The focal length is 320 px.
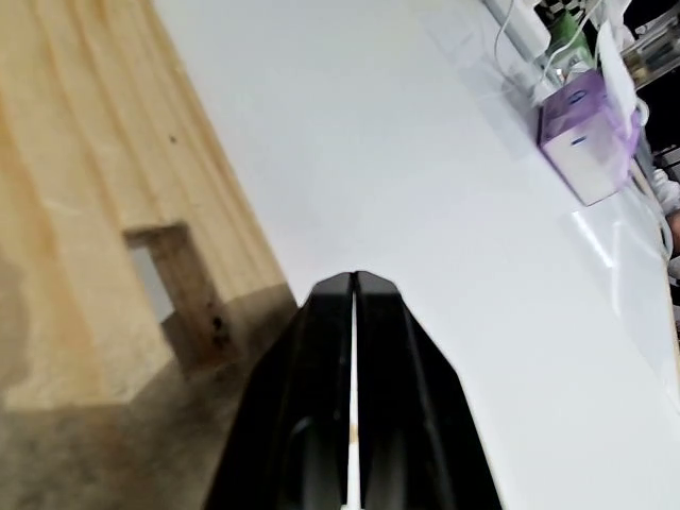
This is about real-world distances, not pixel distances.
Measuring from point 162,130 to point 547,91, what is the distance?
0.522 metres

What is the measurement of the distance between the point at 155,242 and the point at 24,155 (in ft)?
0.104

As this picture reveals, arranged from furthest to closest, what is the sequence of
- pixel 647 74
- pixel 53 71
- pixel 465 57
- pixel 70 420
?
1. pixel 647 74
2. pixel 465 57
3. pixel 53 71
4. pixel 70 420

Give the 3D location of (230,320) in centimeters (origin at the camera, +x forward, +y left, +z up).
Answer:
(8.7, 3.1, -1.4)

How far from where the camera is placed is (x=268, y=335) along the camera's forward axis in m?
0.092

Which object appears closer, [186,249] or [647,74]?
[186,249]

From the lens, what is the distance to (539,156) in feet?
1.088

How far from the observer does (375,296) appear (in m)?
0.089

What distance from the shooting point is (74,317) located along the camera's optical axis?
0.064 meters

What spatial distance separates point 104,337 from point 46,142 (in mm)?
48

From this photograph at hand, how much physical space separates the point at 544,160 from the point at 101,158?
38.0 centimetres

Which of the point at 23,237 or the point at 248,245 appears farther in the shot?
the point at 248,245

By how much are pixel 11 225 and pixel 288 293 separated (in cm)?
6.3

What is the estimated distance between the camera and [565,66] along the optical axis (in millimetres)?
465

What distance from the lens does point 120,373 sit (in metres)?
0.067

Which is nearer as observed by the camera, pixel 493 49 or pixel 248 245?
pixel 248 245

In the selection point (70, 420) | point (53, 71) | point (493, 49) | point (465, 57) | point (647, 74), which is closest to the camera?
point (70, 420)

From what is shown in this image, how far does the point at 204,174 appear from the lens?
9.6cm

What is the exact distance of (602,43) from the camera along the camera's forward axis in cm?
30.9

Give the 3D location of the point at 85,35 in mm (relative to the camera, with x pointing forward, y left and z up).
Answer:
(87, 72, 64)

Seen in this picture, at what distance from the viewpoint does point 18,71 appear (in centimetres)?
7.4

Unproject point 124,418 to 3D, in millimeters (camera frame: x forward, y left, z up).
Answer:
(64, 44, -30)
